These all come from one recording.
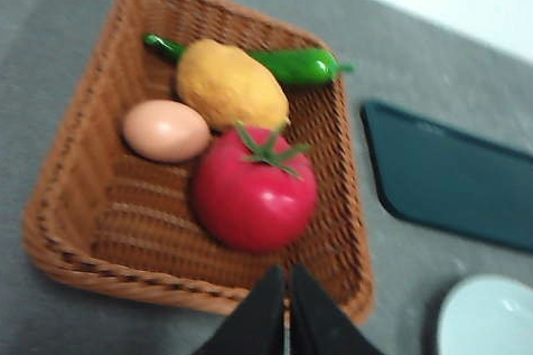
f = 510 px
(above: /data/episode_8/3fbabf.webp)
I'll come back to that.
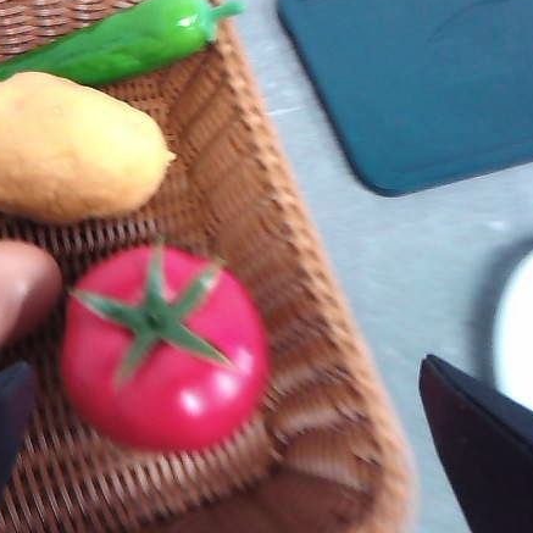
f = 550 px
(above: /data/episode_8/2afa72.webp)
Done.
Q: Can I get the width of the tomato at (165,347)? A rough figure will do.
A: Around 8 cm, I'd say.
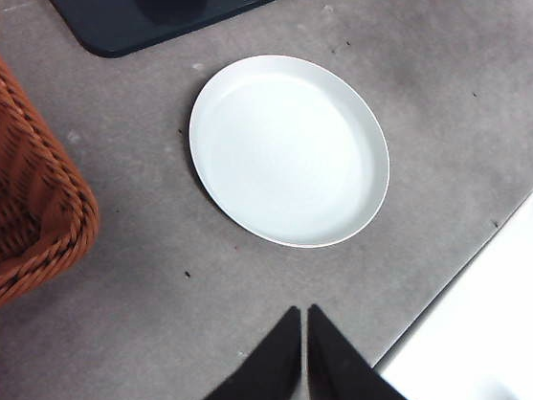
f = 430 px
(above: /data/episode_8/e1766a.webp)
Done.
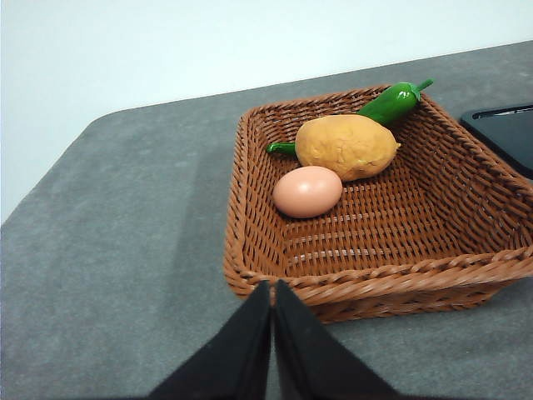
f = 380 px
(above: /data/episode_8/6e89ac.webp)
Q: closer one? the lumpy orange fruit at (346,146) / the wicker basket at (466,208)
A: the wicker basket
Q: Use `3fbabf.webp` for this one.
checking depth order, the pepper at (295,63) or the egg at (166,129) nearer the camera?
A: The egg is nearer the lens.
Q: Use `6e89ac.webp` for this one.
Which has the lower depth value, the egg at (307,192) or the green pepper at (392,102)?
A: I'd say the egg.
